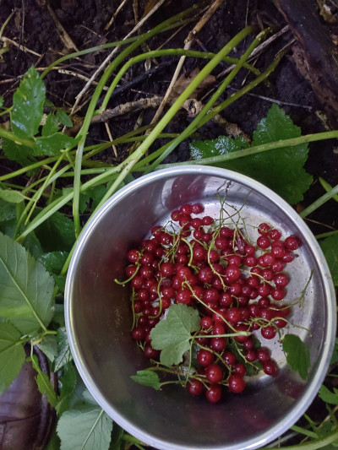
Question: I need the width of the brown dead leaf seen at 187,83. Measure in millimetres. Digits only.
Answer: 17

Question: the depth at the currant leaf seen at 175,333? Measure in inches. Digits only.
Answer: 12.8

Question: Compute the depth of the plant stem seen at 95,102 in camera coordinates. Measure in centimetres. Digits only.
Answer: 33.2

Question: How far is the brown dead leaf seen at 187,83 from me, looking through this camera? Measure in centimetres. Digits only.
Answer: 38.9

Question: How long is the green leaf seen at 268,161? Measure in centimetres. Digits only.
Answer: 7.8

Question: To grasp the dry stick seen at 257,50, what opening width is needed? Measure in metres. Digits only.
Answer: 0.003

